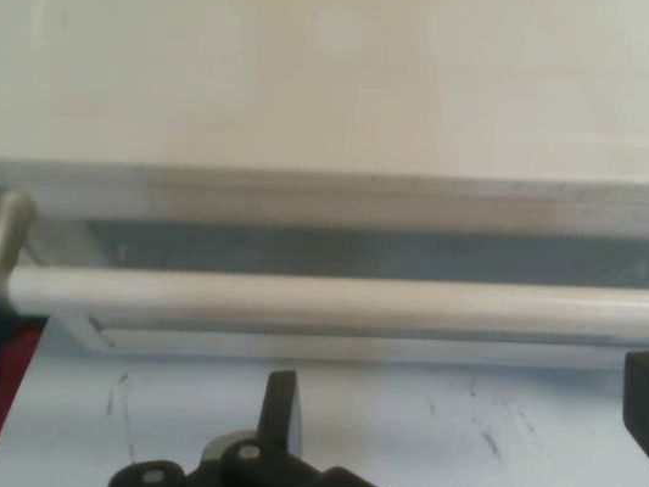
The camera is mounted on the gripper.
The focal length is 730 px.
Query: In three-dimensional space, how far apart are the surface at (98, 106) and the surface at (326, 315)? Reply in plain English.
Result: That's roughly 0.135 m.
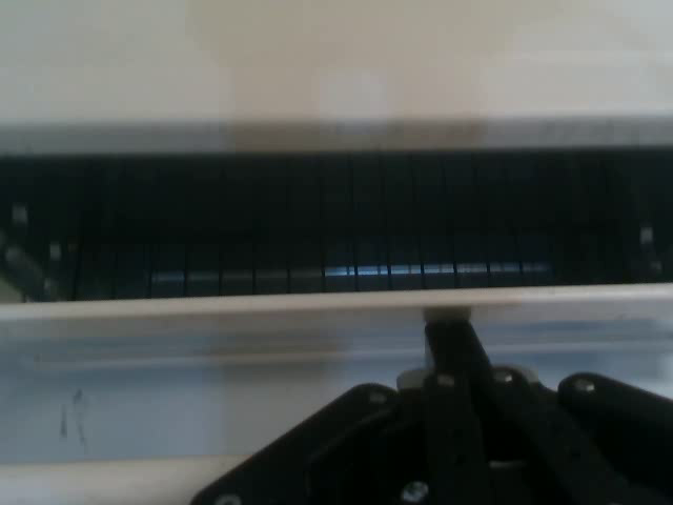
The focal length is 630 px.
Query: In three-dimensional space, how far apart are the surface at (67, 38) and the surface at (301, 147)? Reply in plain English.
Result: That's roughly 0.078 m.
